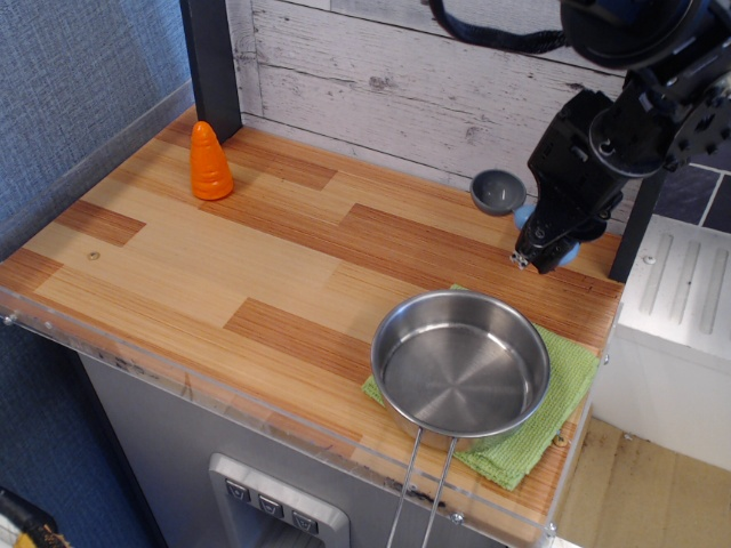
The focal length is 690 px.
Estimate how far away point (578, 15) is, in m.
0.24
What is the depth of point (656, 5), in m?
0.22
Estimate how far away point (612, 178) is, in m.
0.35
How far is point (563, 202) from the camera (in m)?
0.38
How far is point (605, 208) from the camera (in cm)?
37.7
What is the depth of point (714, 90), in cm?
27.3
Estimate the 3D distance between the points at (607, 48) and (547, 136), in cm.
13.1
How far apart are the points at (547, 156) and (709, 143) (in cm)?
7.9
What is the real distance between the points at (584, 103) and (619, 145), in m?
0.03
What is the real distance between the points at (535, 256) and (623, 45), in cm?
16.6
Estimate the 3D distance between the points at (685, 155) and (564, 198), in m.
0.07
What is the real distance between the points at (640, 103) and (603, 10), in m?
0.12
